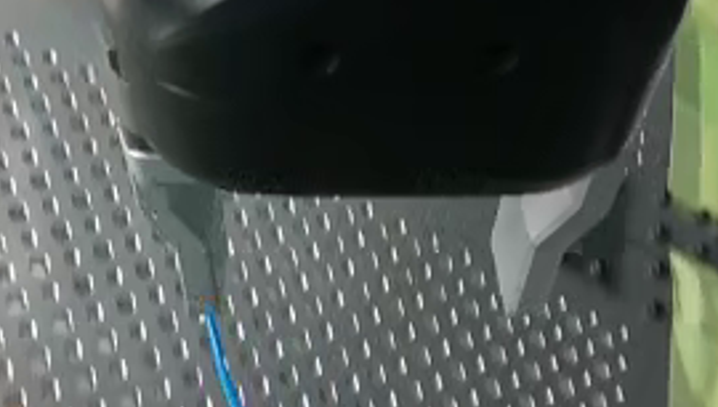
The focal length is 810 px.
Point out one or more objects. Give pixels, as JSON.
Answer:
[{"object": "blue cable", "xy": [224, 373]}]

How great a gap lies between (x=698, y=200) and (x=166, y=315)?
1.194ft

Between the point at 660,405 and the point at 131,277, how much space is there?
286 millimetres

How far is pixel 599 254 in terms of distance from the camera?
1.574ft

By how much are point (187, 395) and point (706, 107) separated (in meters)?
0.443

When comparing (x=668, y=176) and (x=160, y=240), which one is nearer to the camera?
(x=160, y=240)

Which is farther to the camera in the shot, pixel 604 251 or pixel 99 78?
pixel 604 251

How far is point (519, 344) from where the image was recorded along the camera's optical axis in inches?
16.71

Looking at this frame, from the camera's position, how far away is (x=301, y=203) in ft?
1.365

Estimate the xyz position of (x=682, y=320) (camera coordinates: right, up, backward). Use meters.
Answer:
(0.185, -0.068, -0.477)

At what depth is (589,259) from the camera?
473 millimetres

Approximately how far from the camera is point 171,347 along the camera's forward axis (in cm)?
34.6

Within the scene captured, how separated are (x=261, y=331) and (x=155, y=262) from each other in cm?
5.8

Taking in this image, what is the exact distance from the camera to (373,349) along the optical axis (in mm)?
386

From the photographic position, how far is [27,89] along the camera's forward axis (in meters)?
0.386

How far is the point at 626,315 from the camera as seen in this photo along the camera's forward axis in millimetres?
464

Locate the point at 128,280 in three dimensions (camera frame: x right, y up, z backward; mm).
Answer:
(-103, -34, -354)

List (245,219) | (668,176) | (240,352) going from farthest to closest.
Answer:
1. (668,176)
2. (245,219)
3. (240,352)
